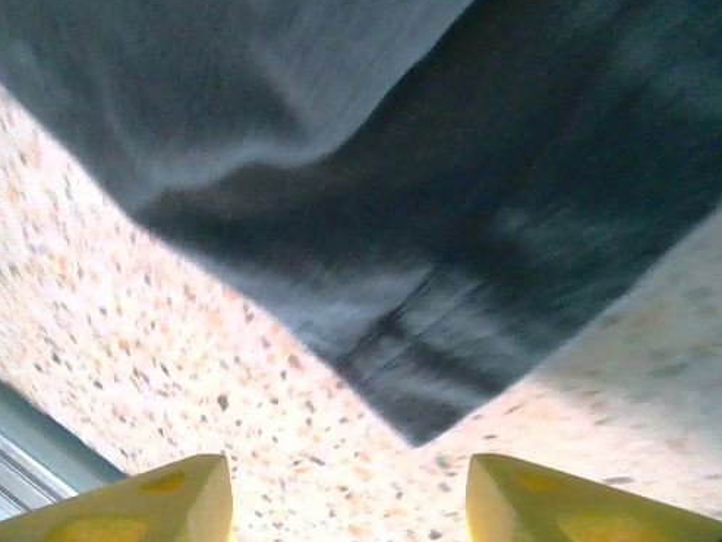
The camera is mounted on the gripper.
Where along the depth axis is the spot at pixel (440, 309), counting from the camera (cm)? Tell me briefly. The z-distance from the camera to the spot at pixel (440, 309) is 10.0 centimeters.
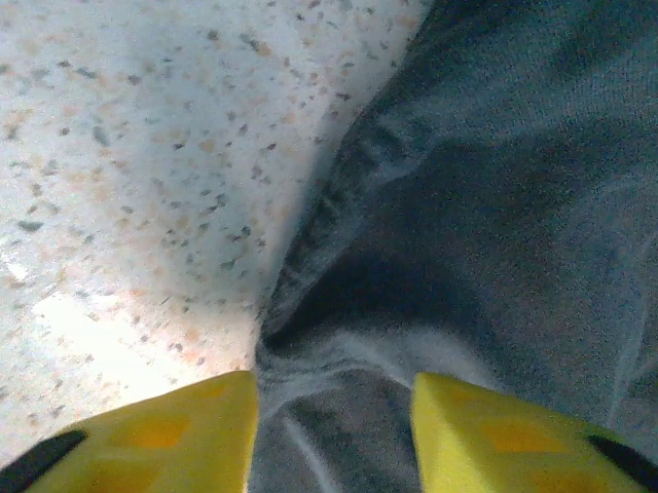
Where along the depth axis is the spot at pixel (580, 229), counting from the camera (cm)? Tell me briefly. The z-distance from the camera to the spot at pixel (580, 229) is 11.0 centimeters.
